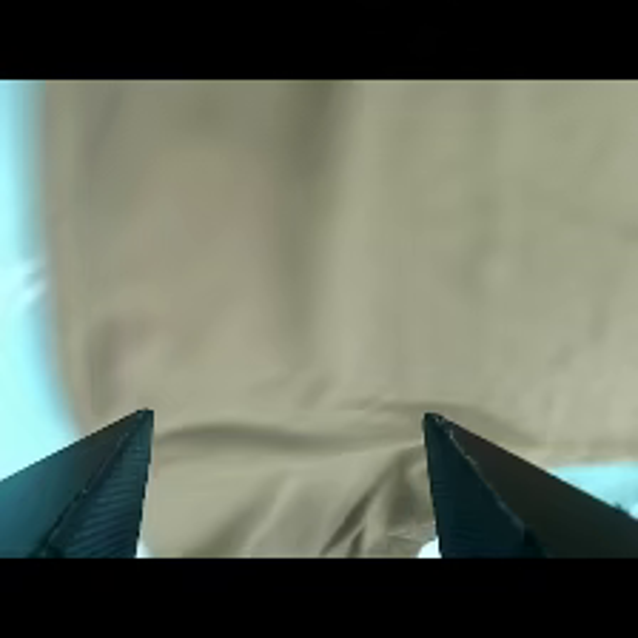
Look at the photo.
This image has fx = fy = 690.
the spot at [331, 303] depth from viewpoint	0.313 metres
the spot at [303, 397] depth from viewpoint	0.333 metres
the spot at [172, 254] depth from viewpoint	0.260 metres
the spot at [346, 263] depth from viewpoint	0.306 metres
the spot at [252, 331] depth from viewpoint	0.298 metres
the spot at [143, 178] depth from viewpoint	0.241 metres
